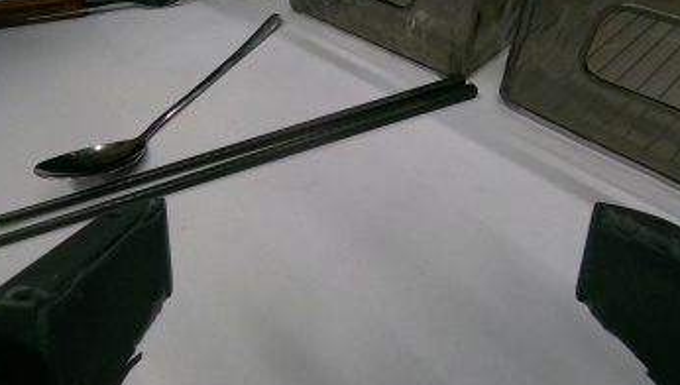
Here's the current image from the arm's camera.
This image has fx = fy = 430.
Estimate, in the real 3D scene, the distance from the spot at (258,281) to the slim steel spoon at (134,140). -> Approximately 0.111 m.
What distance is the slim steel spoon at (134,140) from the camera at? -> Approximately 0.217 m.
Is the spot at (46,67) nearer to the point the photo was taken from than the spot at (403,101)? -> No.
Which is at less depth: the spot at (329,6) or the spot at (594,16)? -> The spot at (594,16).
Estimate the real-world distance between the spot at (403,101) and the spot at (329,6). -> Approximately 0.096 m.
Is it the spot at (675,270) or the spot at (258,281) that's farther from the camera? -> The spot at (258,281).
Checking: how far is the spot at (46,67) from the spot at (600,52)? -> Approximately 0.346 m.
